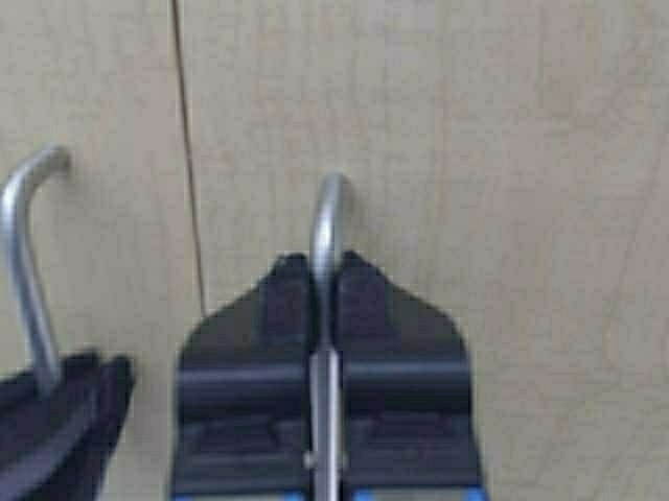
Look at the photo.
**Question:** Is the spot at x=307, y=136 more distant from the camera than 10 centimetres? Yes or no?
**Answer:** yes

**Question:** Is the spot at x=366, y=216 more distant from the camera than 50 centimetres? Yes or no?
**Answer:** no

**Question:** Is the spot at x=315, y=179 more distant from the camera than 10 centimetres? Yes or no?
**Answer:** yes

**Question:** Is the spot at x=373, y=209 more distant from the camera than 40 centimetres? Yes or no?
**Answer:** no

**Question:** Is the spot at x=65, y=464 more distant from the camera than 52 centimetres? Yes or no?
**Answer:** no

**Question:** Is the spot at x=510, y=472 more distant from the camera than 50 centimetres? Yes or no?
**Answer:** no

